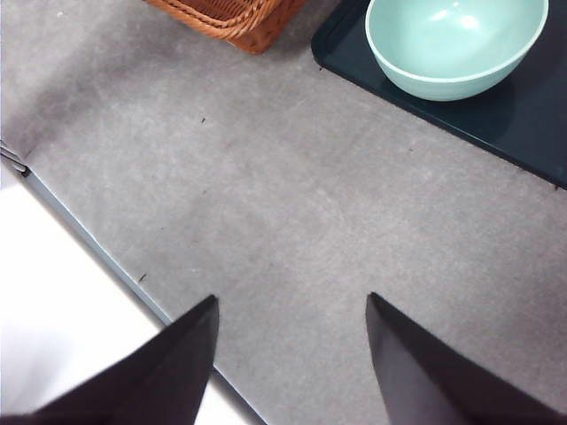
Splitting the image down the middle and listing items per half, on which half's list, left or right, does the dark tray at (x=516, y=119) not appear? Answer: left
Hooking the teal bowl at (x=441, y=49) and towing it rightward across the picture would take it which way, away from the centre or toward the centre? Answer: away from the centre
